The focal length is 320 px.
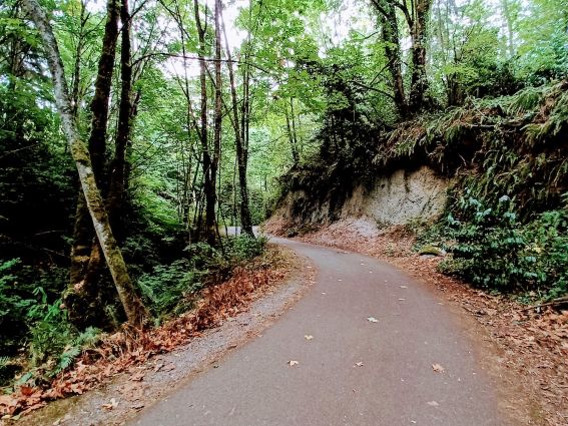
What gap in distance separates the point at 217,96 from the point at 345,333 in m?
9.48

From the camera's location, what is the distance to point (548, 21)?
1196cm

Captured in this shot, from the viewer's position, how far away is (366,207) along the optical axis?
56.9 ft

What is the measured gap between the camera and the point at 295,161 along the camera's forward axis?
24302mm

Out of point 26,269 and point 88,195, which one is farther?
point 26,269

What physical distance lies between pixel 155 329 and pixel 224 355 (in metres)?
1.76

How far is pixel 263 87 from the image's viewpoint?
1187cm

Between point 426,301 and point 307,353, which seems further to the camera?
point 426,301

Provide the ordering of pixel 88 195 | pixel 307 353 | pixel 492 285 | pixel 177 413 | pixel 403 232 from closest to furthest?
pixel 177 413, pixel 307 353, pixel 88 195, pixel 492 285, pixel 403 232

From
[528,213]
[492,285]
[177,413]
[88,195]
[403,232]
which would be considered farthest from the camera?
[403,232]

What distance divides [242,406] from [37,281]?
28.2ft

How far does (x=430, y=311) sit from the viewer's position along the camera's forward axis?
636cm

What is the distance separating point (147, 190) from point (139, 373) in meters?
11.0

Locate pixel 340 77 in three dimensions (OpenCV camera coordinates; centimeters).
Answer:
(265, -634, 1513)

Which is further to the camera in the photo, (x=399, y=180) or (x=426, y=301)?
(x=399, y=180)

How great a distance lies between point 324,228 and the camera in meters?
19.9

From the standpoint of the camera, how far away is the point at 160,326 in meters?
6.09

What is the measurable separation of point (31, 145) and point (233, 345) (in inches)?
388

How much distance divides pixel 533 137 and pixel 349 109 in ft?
29.6

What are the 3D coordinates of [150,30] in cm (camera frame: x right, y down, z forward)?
(-482, -661, 1180)

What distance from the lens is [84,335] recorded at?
5.58 metres

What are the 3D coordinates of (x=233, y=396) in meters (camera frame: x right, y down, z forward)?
(-0.58, 2.14, 3.79)

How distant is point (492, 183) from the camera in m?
10.7
